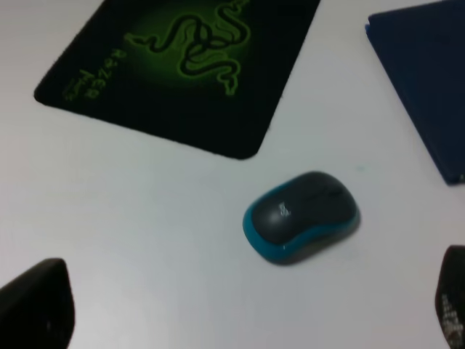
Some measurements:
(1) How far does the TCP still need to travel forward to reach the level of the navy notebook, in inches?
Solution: The navy notebook is 14.7 inches ahead.
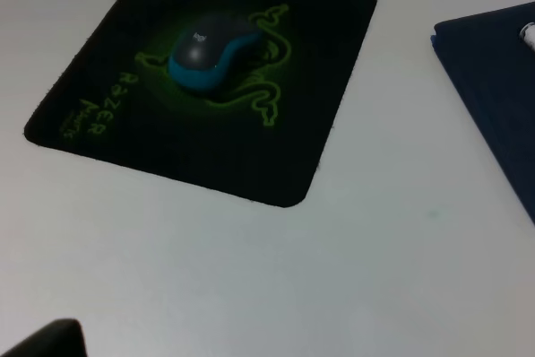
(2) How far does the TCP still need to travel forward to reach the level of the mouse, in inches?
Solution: The mouse is 14.4 inches ahead.
